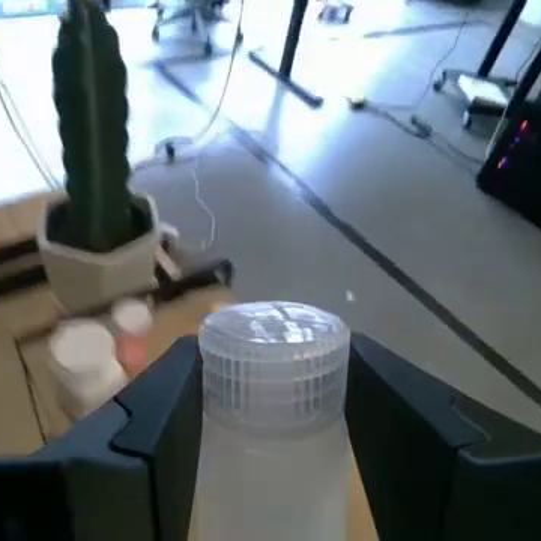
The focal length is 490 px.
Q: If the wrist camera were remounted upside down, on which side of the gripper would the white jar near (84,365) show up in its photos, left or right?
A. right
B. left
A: A
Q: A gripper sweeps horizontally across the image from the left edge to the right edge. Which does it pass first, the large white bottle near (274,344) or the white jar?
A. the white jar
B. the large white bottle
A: A
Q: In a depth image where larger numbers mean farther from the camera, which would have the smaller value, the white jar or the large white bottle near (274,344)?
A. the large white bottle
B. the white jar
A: A
